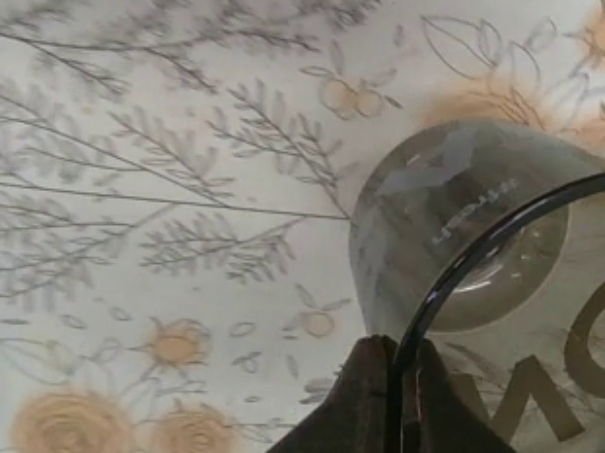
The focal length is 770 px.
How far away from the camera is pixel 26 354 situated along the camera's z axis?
266mm

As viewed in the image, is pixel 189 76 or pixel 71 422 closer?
pixel 189 76

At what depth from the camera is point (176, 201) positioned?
0.802 ft

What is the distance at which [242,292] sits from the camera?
0.833ft

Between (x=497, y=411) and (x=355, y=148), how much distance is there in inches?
4.01

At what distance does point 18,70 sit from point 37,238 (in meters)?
0.052

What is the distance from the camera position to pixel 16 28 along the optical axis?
0.229 meters

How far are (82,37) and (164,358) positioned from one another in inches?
4.15

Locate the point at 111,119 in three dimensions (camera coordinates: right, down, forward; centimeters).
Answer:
(-5.5, -3.1, 23.6)

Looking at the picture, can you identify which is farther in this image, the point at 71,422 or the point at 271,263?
the point at 71,422

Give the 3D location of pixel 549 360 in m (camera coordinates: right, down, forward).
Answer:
(0.055, 0.030, 0.165)

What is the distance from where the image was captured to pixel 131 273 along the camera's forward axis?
0.254 metres

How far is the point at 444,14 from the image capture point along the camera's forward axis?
0.724ft

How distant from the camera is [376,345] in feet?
0.449

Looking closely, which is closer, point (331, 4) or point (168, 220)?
point (331, 4)

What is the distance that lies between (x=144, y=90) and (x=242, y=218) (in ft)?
0.156

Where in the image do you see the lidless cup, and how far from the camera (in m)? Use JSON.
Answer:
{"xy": [600, 329], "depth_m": 0.164}

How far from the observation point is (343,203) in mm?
242
